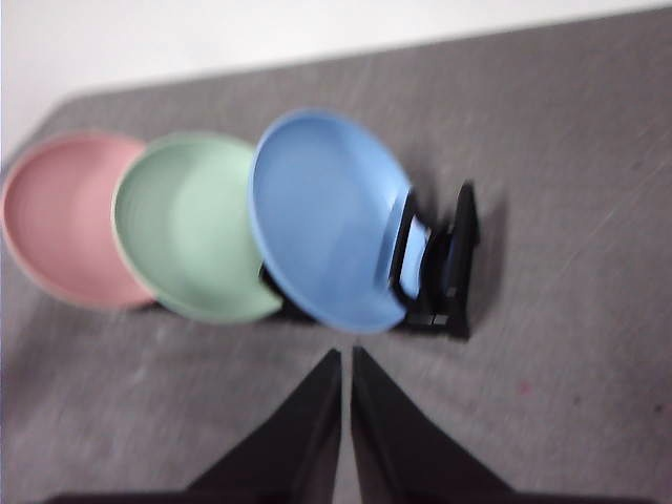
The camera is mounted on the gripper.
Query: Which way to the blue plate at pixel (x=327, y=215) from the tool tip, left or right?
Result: left
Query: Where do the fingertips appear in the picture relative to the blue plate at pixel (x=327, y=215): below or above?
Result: below
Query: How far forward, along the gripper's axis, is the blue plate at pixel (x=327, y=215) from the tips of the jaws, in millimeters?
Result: 301
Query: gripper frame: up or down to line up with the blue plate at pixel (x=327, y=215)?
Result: down
